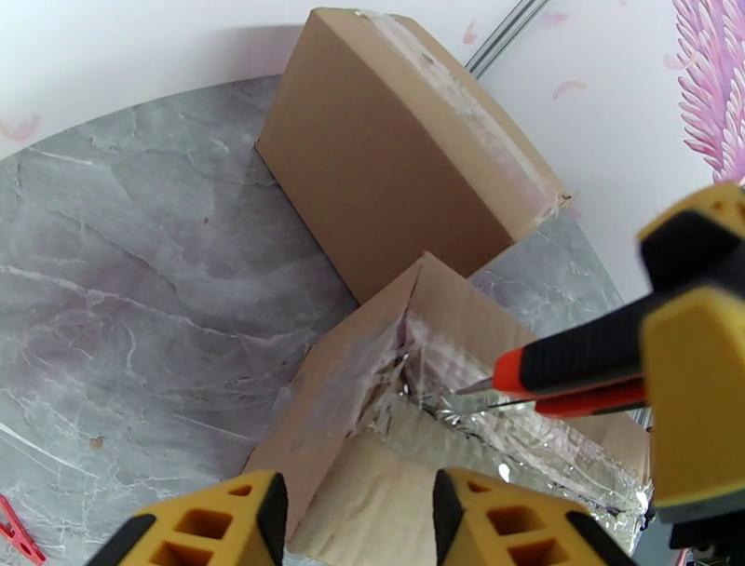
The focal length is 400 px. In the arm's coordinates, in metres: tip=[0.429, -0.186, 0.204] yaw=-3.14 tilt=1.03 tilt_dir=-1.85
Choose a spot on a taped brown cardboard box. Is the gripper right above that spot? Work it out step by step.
Taped brown cardboard box: pixel (386, 502)
Where the gripper would land: (249, 476)
Gap right in the image ≈ 0.027 m
Gap up in the image ≈ -0.008 m
Image right, in the arm's axes = (cos(yaw), sin(yaw)) = (cos(-3.14), sin(-3.14)) = (-1.000, -0.002)
Image up, in the arm's axes = (-sin(yaw), cos(yaw)) = (0.002, -1.000)
Move = gap right × image right + gap up × image up = 0.027 × (-1.000, -0.002) + (-0.008) × (0.002, -1.000) = (-0.027, 0.008) m
New position = tip + move = (0.429, -0.186) + (-0.027, 0.008) = (0.402, -0.178) m
Distance to move = √((-0.027)² + 0.008²) = 0.028 m
Lined up (within 0.02 m)? 0.028 ≥ 0.02, so no
